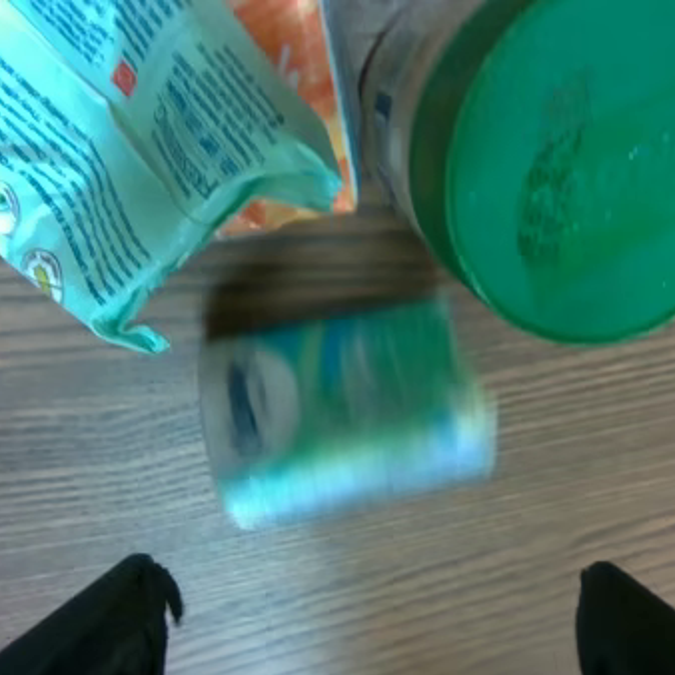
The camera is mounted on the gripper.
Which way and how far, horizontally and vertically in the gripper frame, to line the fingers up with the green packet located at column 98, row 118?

58 millimetres to the left, then 61 millimetres up.

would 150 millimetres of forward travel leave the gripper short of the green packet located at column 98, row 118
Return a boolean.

False

